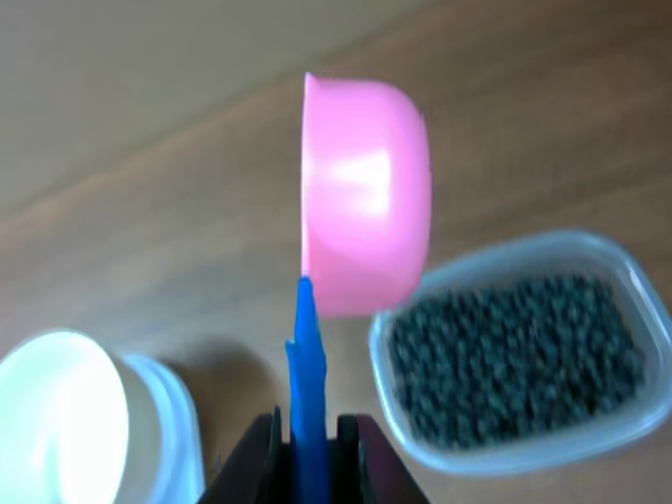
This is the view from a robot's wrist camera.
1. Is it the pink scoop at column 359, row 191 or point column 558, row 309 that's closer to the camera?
The pink scoop at column 359, row 191.
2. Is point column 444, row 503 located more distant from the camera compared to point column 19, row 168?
No.
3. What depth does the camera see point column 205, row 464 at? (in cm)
Roughly 41.1 cm.
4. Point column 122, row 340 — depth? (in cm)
Roughly 49.1 cm.
